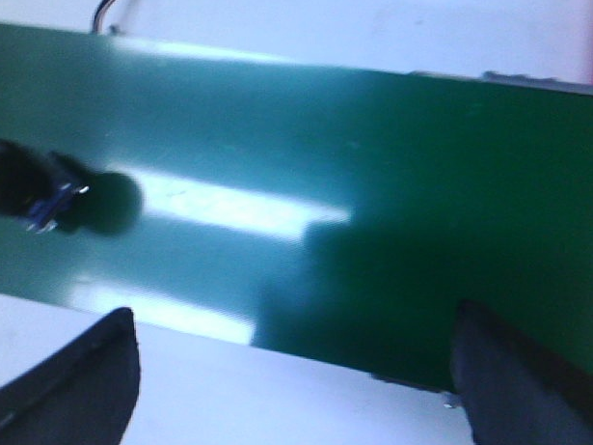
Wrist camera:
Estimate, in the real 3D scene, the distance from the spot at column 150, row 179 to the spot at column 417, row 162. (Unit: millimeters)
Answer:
Estimated: 135mm.
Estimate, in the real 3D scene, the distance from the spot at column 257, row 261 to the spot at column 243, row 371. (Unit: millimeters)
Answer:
Estimated: 104mm.
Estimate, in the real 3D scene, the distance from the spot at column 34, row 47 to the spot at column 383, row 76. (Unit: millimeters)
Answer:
Estimated: 185mm.
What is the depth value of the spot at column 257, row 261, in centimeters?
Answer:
I'd say 23.8cm.
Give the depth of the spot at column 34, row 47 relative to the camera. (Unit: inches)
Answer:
9.9in or so.
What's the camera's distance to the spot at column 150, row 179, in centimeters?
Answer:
Approximately 24.4cm.
